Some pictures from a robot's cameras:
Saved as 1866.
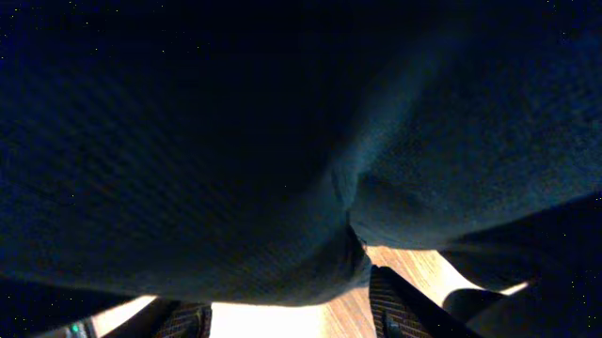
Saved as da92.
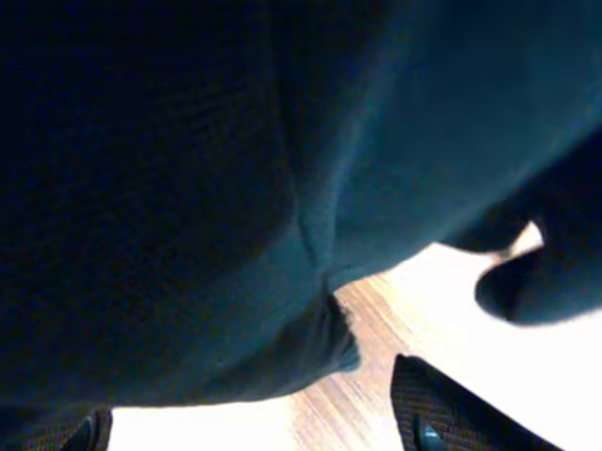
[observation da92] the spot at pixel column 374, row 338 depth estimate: 0.351 metres.
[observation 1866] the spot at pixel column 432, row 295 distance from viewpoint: 0.321 metres.
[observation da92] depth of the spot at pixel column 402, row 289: 0.361 metres.
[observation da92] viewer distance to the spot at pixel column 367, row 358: 0.346 metres.
